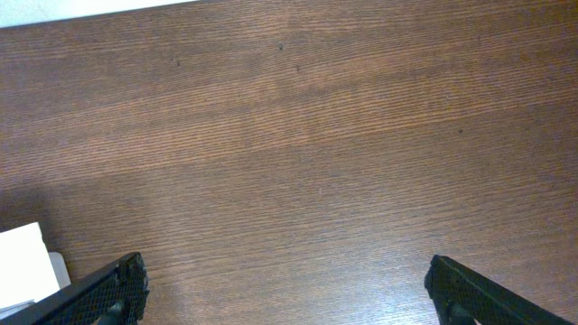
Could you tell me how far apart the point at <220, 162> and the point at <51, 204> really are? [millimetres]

157 mm

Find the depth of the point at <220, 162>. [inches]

10.5 in

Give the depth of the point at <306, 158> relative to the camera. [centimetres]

26.8 cm

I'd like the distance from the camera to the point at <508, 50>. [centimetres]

27.6 cm

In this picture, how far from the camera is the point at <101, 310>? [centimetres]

7.3 cm

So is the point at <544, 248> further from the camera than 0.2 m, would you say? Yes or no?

Yes

